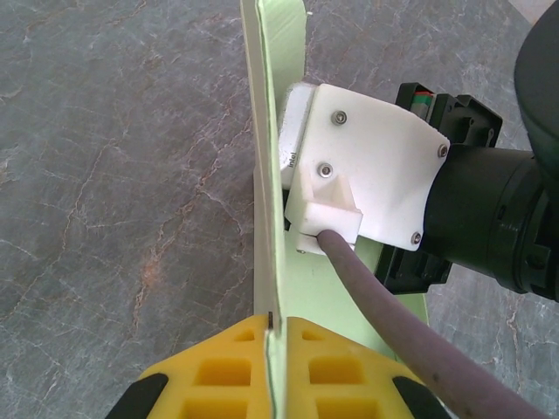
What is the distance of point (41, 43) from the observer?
230 mm

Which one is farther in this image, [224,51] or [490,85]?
[490,85]

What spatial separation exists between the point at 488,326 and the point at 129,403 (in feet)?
0.953

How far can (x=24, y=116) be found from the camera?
21.0cm

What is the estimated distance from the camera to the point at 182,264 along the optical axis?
211mm

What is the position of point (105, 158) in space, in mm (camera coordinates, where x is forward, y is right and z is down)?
(217, -108, -33)

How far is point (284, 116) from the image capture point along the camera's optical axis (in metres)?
0.127

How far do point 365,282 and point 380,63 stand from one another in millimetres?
307

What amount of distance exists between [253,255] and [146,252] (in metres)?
0.067

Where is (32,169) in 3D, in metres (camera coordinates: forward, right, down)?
(0.202, -0.144, -0.024)

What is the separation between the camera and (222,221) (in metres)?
0.228

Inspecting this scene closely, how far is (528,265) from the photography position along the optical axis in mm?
123

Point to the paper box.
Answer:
(272, 131)

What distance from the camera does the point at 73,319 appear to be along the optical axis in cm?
18.3

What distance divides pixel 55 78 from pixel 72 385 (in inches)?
7.41

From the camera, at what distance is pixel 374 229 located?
142mm

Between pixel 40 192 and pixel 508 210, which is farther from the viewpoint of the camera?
pixel 40 192

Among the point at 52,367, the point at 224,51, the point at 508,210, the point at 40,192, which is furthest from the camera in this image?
the point at 224,51
